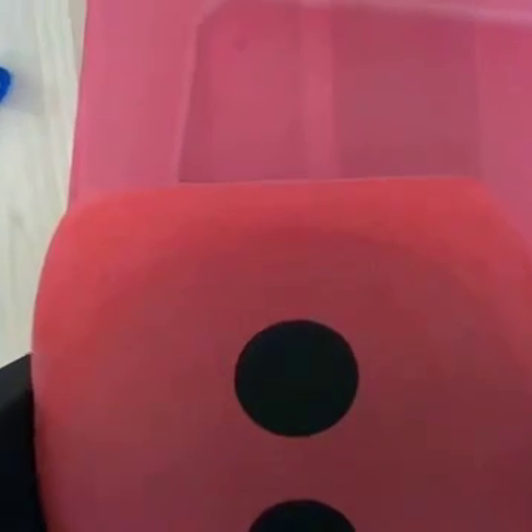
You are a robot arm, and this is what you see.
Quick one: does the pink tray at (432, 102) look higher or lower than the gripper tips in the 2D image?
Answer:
higher
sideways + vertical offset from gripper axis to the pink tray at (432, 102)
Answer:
5.7 cm to the right / 5.0 cm up
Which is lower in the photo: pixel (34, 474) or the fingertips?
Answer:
pixel (34, 474)
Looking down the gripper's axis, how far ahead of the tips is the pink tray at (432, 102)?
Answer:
7.8 cm
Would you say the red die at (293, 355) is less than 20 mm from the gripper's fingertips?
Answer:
nope
